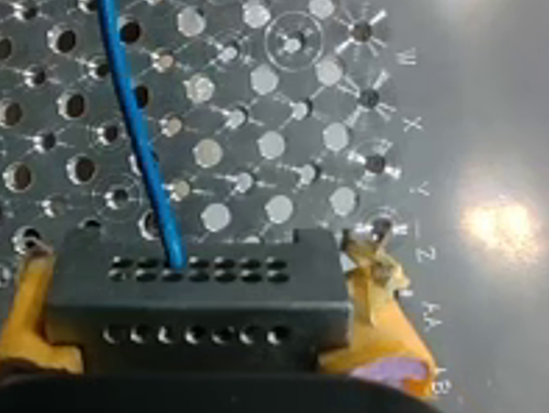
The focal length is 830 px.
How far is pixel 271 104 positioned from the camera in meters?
0.26

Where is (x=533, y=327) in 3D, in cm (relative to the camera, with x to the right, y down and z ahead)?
(8.0, 3.8, 26.7)

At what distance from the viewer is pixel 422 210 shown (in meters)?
0.26

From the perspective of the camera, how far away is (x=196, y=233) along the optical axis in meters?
0.26

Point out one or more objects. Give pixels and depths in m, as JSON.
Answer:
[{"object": "connector", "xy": [199, 294], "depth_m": 0.117}]

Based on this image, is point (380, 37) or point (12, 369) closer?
point (12, 369)

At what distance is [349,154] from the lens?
0.857 ft

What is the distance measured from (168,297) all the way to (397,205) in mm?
157

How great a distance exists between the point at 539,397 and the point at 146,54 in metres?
0.16

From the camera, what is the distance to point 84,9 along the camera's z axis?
254mm

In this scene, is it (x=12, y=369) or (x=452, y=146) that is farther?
(x=452, y=146)

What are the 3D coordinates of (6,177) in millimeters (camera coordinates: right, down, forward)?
(-84, -9, 255)

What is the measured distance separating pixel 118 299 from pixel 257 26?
159 millimetres

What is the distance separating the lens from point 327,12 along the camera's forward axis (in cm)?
25.9

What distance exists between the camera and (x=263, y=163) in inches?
10.23

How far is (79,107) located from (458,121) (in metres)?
0.12

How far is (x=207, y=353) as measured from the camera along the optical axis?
0.12 meters
